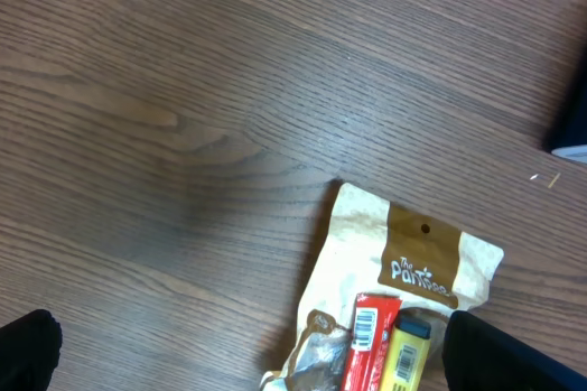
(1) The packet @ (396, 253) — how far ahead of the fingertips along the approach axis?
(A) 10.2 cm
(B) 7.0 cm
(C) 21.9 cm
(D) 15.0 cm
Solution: (D)
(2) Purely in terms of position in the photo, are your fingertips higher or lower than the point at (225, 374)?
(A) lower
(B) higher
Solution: (B)
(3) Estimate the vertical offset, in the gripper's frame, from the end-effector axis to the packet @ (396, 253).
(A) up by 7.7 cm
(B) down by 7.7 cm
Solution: (B)
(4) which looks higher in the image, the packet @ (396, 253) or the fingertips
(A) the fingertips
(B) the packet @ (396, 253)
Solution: (B)
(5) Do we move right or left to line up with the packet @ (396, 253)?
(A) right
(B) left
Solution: (A)
